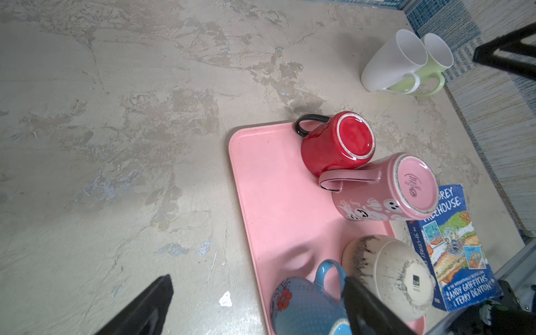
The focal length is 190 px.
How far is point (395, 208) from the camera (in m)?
0.241
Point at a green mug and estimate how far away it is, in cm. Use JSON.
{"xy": [434, 65], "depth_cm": 38.6}
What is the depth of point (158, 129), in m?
0.289
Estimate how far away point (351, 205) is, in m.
0.302
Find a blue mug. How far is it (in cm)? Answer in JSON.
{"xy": [306, 312], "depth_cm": 20.8}
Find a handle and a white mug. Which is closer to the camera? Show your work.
Handle: pixel (369, 176), depth ~ 25.9 cm
White mug: pixel (401, 57), depth ~ 35.8 cm
Depths: 25.9 < 35.8
Closer to the camera: handle
